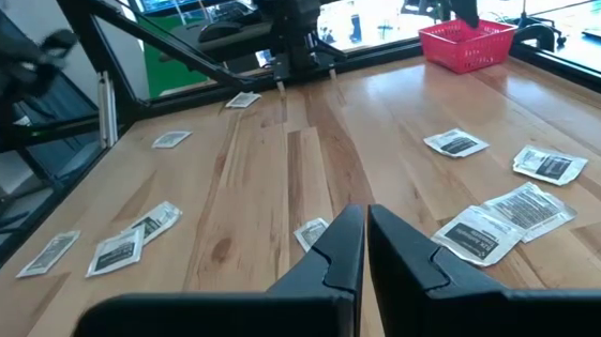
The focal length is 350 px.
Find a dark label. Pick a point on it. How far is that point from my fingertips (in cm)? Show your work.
Where the fingertips would meet: at (370, 217), depth ≈ 10.9 cm
Dark label: at (470, 238), depth ≈ 27.8 cm
Ahead = object depth − fingertip depth = 27.8 − 10.9 = 16.9 cm
Right of the fingertips ≈ 9.7 cm
Down from the fingertips ≈ 4.6 cm
Distance = √(ahead² + right² + down²) = √(16.9² + 9.7² + 4.6²) = 20.0 cm
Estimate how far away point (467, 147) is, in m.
0.390
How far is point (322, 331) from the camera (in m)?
0.036
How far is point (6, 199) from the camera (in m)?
2.441
